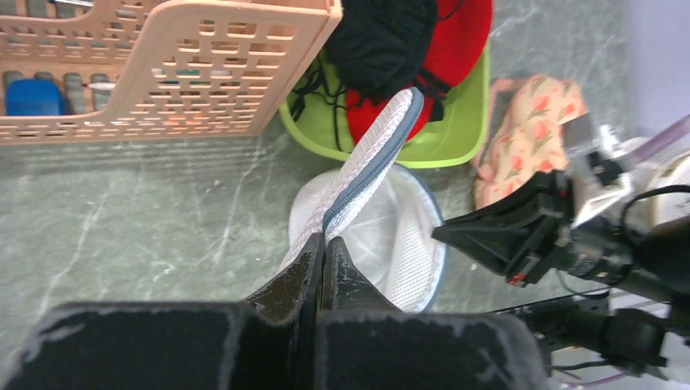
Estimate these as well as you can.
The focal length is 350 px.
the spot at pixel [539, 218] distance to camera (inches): 11.3
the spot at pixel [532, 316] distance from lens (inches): 22.3
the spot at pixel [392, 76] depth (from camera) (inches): 16.3
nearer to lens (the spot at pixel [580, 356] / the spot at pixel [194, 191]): spot at pixel [194, 191]
